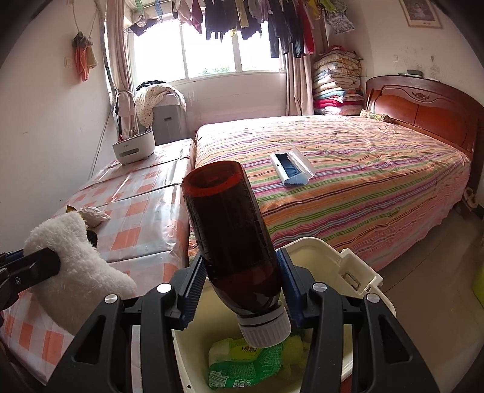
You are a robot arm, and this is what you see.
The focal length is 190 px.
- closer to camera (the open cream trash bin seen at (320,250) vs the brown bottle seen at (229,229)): the brown bottle
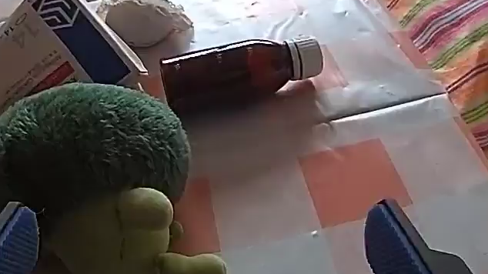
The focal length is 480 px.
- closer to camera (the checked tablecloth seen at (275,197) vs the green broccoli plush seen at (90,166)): the green broccoli plush
